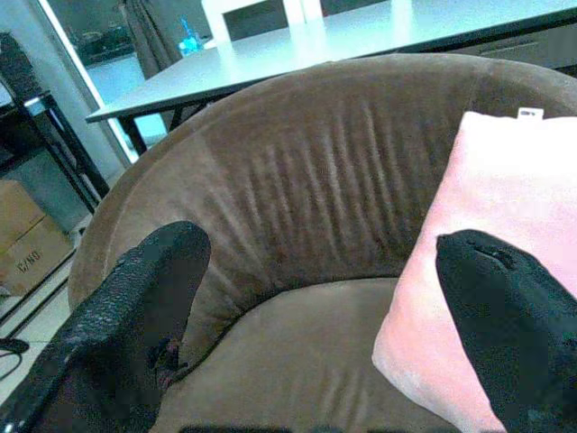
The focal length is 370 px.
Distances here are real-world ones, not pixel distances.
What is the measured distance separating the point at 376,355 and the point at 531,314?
1.598ft

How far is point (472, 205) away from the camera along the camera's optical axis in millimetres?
417

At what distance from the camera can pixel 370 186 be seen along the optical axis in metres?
0.622

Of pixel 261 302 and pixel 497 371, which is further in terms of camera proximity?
pixel 261 302

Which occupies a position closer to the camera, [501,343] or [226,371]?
[501,343]

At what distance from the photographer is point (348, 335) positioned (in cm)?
59.2

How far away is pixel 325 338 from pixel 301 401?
0.112 m

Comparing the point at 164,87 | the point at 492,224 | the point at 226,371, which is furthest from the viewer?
the point at 164,87

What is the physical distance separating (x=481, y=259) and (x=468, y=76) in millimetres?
565

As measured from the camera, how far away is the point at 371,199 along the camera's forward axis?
2.057 feet

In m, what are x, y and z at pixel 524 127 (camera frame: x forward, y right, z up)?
(0.423, 0.268, 0.104)

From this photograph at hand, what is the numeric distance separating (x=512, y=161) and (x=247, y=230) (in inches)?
16.75

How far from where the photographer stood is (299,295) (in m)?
0.707

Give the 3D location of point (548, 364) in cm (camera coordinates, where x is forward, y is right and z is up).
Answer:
(6.1, 4.3, -2.5)

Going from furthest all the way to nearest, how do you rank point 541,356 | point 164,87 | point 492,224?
point 164,87, point 492,224, point 541,356

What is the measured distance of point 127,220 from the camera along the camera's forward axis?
58.0 centimetres

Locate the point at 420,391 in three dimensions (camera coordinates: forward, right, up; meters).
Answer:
(0.441, 0.153, -0.211)

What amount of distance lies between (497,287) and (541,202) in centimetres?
36.2

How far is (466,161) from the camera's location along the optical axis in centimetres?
44.8

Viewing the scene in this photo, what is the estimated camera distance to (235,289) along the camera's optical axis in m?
0.677

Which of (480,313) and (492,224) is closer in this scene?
(480,313)

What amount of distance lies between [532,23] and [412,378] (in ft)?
2.022

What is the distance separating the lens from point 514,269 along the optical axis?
76 mm
